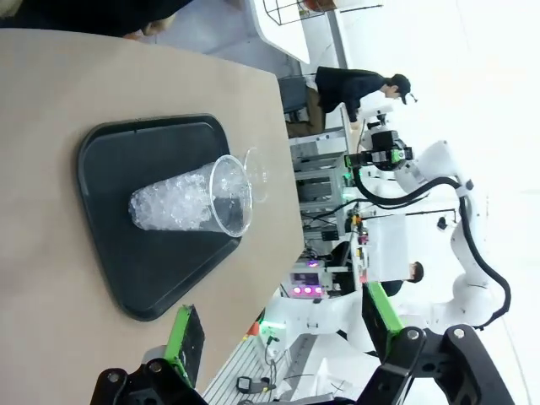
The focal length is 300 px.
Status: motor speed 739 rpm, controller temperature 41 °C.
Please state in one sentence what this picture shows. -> The picture, which appears turned on its side, shows a clear cup of ice on a dark tray upon a tan table, with a white robotic arm and people in the background.
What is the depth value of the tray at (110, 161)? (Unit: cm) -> Somewhere near 34.0 cm.
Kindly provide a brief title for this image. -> Iced Cup on a Tray Near a Robot
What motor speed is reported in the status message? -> The reported motor speed is 739 rpm.
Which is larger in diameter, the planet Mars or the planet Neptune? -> Neptune
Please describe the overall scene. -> A tan table holds a dark tray with a transparent cup filled with ice, and black and green gripper parts appear at the edge of the view. Behind the table are a white robotic arm with black cables, assorted equipment and people in dark clothing. The whole view appears rotated sideways.
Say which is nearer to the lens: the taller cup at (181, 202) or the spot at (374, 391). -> The spot at (374, 391), by the look of it.
